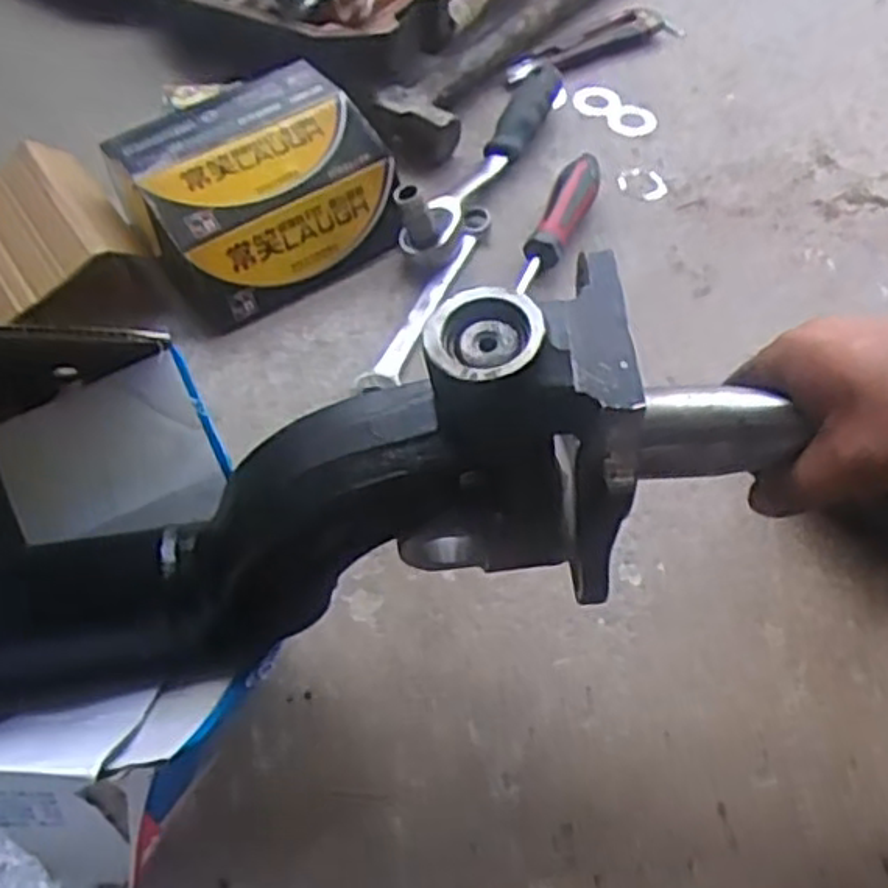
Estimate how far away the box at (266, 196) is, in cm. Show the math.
Opposite edges: (150, 247), (382, 141)
True size ≈ 19.1 cm
Size in pixels = √((382 - 150)² + (247 - 141)²) = 255 px
Focal length ≈ 920 px
Distance from the camera = focal length × true size / size in pixels = 920 × 19.1 / 255 = 68.9 cm
